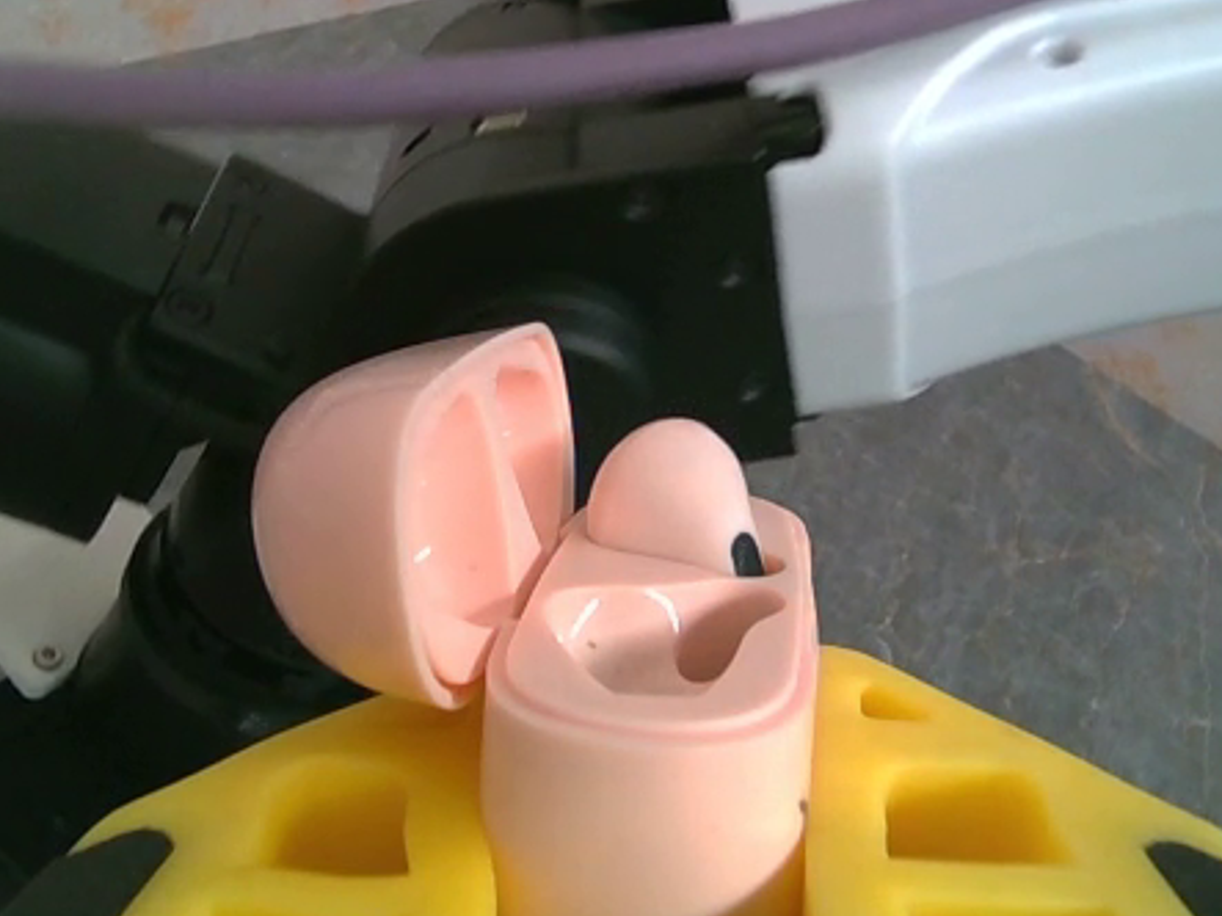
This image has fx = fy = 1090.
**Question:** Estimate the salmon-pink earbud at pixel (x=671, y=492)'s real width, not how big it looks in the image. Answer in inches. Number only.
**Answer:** 0.5

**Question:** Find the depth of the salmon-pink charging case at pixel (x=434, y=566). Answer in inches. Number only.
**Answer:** 3.1

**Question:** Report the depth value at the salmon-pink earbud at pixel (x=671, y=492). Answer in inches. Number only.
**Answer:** 3.2

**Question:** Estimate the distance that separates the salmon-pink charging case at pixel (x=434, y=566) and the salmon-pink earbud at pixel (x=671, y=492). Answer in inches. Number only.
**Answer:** 0.7

